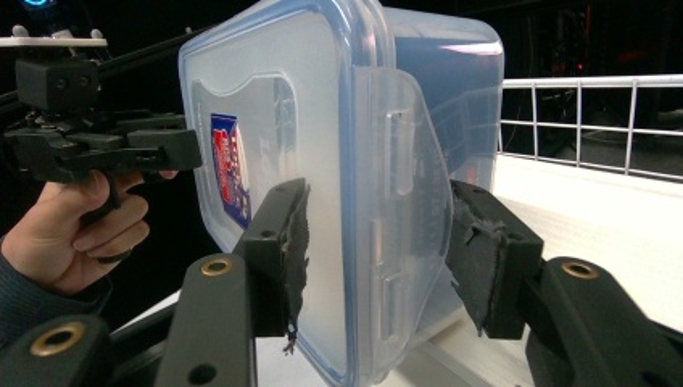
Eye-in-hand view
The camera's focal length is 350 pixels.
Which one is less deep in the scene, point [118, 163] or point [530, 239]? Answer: point [530, 239]
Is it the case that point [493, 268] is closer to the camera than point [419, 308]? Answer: Yes
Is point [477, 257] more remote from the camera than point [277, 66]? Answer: No
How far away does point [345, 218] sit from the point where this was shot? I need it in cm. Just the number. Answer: 8.9
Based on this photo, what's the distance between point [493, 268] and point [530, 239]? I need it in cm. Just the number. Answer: 1.0
